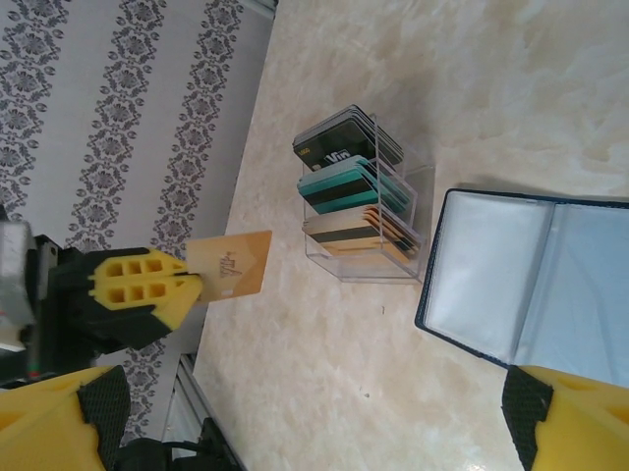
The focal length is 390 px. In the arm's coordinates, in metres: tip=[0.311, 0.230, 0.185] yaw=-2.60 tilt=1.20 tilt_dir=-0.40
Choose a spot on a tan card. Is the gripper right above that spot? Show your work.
Tan card: at (230, 262)
Going straight down, the gripper lands at: (620, 390)
Offset right in the image ≈ -0.161 m
Offset up in the image ≈ 0.086 m
Image right, in the arm's axes = (cos(yaw), sin(yaw)) = (cos(-2.60), sin(-2.60)) = (-0.857, -0.516)
Image up, in the arm's axes = (-sin(yaw), cos(yaw)) = (0.516, -0.857)
Move = offset right × image right + offset up × image up = -0.161 × (-0.857, -0.516) + 0.086 × (0.516, -0.857) = (0.182, 0.009) m
Target = tip + move = (0.311, 0.230) + (0.182, 0.009) = (0.493, 0.239) m
Distance to move = √(0.182² + 0.009²) = 0.182 m
Lined up (within 0.02 m)? 0.182 ≥ 0.02, so no
